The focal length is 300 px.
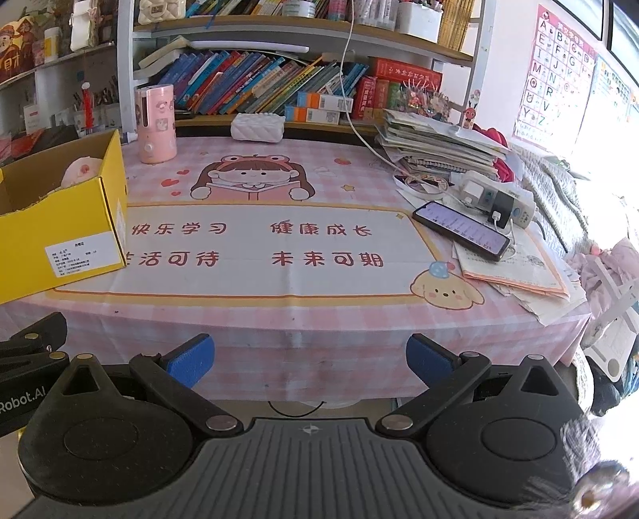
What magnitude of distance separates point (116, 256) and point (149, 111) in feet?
1.151

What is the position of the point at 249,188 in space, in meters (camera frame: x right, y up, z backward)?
(-0.100, 0.129, -0.479)

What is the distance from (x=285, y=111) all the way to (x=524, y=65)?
1022mm

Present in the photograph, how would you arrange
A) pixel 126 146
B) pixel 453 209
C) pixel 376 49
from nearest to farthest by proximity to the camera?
pixel 453 209, pixel 126 146, pixel 376 49

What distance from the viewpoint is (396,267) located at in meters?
0.358

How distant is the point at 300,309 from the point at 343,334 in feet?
0.159

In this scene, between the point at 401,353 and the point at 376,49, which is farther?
the point at 376,49

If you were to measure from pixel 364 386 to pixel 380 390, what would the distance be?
0.080ft

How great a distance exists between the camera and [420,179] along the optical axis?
56.9cm

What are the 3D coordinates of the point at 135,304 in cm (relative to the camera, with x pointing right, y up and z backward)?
(-17.8, -4.0, -26.8)

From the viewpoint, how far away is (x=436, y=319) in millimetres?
297

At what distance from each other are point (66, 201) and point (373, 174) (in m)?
0.541

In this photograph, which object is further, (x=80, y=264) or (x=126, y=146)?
(x=126, y=146)

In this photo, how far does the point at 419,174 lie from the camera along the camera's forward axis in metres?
0.583

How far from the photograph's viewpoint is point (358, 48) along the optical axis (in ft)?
2.377

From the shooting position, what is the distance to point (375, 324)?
0.286 meters

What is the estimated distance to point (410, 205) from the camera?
19.63 inches

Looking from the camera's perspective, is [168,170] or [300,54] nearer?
[168,170]

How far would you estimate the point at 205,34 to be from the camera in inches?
24.23

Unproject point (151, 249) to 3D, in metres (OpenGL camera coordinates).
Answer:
(-0.195, 0.020, -0.333)

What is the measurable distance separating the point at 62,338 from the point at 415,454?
16.7 centimetres

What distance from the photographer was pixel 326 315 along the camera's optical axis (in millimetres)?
288

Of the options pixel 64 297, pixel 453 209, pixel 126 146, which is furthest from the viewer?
pixel 126 146
